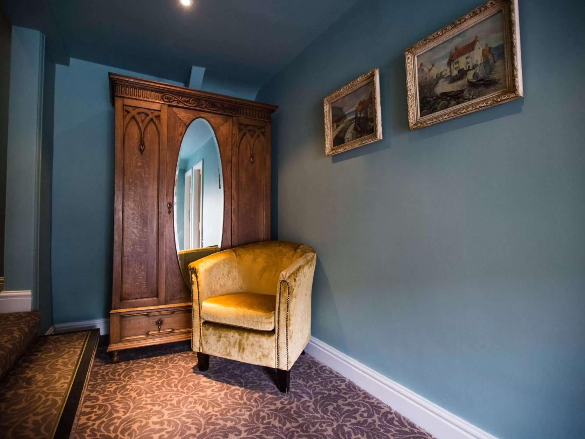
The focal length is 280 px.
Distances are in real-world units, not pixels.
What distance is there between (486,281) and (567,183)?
0.49m

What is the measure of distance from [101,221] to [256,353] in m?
2.06

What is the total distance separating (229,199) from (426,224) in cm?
167

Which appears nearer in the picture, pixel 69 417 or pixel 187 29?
pixel 69 417

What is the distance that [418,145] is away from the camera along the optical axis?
1.59 metres

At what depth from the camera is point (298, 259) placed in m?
2.09

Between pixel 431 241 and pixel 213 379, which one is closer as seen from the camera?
pixel 431 241

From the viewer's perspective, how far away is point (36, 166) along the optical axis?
6.83 feet

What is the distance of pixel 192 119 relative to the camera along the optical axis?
7.99ft

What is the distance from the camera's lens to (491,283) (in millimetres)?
1267

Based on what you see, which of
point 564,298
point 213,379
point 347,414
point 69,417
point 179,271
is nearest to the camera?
point 564,298

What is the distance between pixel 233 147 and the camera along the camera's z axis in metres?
2.58

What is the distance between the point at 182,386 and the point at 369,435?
1169mm

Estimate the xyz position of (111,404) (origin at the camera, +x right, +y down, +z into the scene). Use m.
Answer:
(-1.05, 1.07, 1.62)

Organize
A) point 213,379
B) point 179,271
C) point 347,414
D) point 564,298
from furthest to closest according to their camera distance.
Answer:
1. point 179,271
2. point 213,379
3. point 347,414
4. point 564,298

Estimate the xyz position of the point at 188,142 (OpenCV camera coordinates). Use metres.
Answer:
(-0.90, -0.67, 2.43)

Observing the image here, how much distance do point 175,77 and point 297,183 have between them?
181 centimetres

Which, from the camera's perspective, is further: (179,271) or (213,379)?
(179,271)

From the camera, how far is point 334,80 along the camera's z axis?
7.17 feet

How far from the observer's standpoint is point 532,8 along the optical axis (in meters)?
1.15

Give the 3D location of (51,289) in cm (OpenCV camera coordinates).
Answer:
(-220, 64, 254)

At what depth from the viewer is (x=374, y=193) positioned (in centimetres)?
185

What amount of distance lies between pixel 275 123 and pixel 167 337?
2252mm
